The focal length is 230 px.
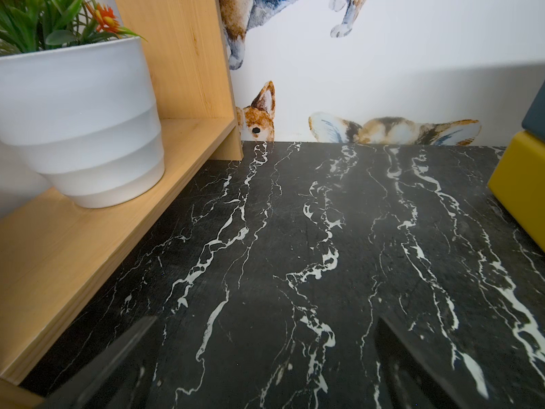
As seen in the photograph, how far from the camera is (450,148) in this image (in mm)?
387

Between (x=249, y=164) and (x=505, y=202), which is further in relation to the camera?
(x=249, y=164)

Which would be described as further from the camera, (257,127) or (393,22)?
(257,127)

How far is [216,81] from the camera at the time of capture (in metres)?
0.338

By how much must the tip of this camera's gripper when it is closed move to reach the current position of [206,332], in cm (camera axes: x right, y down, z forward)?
(-5.4, 5.2, 9.7)

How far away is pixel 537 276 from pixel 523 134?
13.7 cm

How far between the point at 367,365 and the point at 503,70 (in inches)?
17.51

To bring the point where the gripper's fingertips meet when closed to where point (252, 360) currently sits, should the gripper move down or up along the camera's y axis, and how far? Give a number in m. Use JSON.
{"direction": "down", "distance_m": 0.062}

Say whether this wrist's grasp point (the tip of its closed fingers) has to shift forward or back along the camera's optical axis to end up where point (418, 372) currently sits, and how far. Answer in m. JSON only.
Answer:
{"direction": "back", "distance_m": 0.025}

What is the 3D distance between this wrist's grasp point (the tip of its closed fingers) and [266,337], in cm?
10.5

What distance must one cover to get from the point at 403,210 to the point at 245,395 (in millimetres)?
249

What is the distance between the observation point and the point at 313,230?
0.889ft

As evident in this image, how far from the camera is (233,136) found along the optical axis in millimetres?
386

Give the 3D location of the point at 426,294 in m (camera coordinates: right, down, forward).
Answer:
(0.136, 0.074, 0.205)

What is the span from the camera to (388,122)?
0.423m

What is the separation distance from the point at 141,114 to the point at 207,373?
7.78 inches

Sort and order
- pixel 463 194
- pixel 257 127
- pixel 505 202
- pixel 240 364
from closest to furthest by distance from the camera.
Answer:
pixel 240 364
pixel 505 202
pixel 463 194
pixel 257 127

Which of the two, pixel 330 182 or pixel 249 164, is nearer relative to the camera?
pixel 330 182

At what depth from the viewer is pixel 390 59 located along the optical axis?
0.370 metres

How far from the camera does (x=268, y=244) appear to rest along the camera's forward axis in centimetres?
26.1

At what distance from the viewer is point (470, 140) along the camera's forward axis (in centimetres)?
40.7

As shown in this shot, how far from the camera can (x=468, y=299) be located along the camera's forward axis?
19.8 cm

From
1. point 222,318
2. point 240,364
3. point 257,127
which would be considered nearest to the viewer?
point 240,364

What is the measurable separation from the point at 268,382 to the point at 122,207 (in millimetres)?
182

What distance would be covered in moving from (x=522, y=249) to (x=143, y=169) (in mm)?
373

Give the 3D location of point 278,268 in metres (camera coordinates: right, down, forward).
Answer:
(0.006, 0.061, 0.235)

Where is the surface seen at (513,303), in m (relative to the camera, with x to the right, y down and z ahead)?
(0.198, 0.076, 0.193)
